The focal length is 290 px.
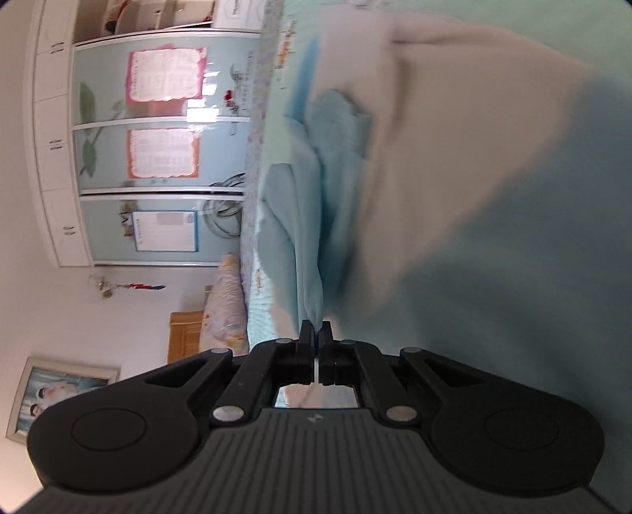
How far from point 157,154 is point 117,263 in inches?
46.94

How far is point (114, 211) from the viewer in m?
2.161

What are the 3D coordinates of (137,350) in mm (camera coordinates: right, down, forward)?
(-1313, 679, 1784)

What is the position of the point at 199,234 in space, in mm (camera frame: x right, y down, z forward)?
(-1079, -209, 2548)

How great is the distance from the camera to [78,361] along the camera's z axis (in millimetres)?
1517

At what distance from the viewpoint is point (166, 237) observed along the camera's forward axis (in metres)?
2.465

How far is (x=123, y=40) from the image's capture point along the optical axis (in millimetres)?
1386

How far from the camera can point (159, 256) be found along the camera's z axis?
8.341 ft

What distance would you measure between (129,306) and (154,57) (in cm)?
200.4

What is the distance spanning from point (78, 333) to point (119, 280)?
2.300ft

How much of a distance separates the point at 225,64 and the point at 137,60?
719 mm

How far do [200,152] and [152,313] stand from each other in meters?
1.366

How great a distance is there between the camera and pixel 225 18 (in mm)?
1558

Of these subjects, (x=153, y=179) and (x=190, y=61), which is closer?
(x=190, y=61)

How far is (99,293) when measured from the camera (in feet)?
6.876

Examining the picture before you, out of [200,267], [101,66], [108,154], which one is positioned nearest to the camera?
[101,66]

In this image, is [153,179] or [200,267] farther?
[200,267]

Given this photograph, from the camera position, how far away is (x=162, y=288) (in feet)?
7.580

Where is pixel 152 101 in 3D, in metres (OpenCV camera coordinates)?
(-1.268, -1.203, 1.773)

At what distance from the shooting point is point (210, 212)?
8.099ft

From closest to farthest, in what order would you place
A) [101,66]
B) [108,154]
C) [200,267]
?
[101,66]
[108,154]
[200,267]

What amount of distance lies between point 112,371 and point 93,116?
76.96 inches
